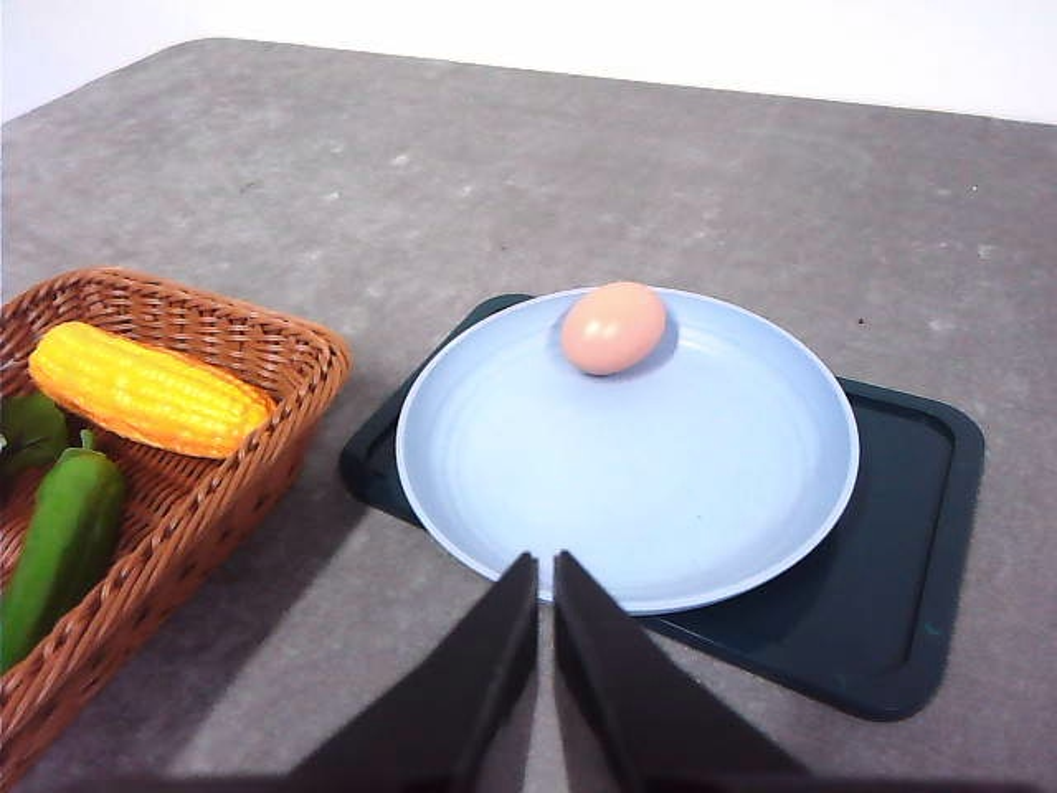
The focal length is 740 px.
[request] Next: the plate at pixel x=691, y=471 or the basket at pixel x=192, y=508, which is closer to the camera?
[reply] basket
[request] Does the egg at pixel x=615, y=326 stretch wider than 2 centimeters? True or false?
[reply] true
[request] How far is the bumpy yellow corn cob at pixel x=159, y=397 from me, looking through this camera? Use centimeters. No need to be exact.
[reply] 34
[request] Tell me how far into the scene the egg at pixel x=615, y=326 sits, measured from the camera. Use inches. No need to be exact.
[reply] 14
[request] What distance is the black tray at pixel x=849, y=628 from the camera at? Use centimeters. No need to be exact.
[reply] 28
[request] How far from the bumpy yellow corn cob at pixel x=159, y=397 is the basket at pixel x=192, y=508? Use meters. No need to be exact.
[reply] 0.09
